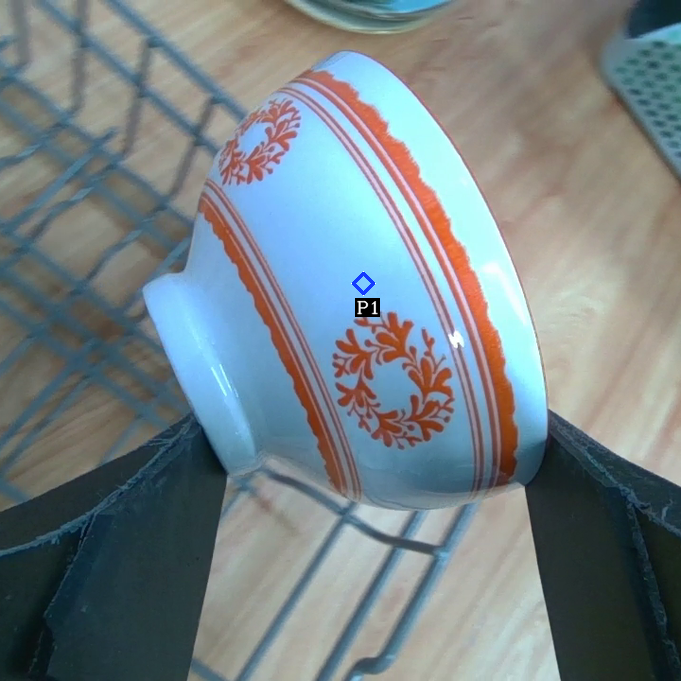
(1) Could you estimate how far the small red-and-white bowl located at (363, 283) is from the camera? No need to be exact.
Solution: Around 10 centimeters
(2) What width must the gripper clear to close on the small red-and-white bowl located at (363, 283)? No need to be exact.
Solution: Around 7 centimeters
